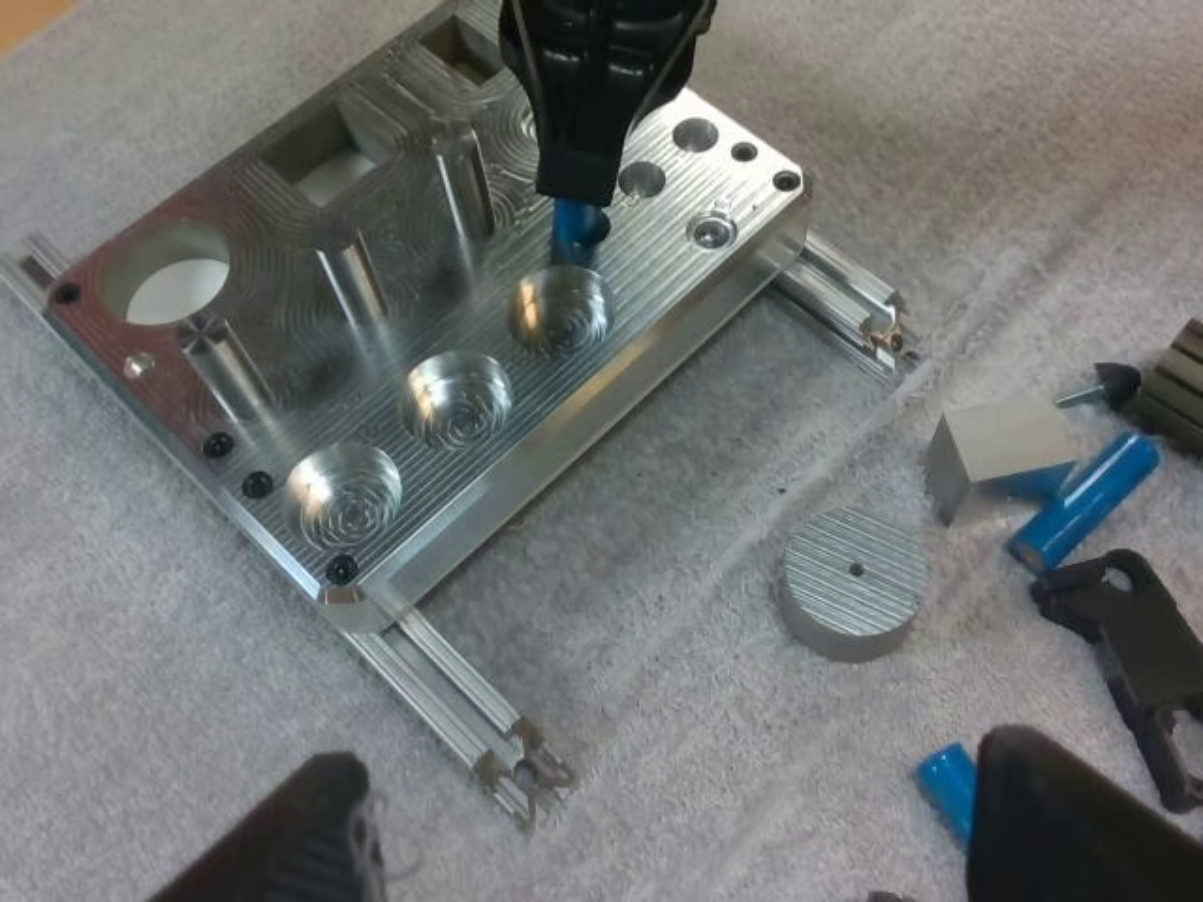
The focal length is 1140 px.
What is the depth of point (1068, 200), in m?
0.51
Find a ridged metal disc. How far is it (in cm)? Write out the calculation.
Location: (854, 572)
Opposite edges: (820, 651), (879, 519)
Span in the image = sqrt((879 - 820)^2 + (651 - 519)^2) = 145 px
True span: about 5.1 cm
Depth = focal length * true span / span in the image = 1140 * 5.1 / 145 = 40.1 cm
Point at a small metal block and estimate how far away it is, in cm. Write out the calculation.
Location: (1008, 450)
Opposite edges: (927, 473), (1068, 437)
Span in the image = sqrt((1068 - 927)^2 + (473 - 437)^2) = 146 px
True span: about 5.1 cm
Depth = focal length * true span / span in the image = 1140 * 5.1 / 146 = 39.8 cm
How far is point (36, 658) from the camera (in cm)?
43.0
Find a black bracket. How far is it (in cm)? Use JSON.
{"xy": [1109, 600], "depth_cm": 40.9}
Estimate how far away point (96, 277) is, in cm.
43.9
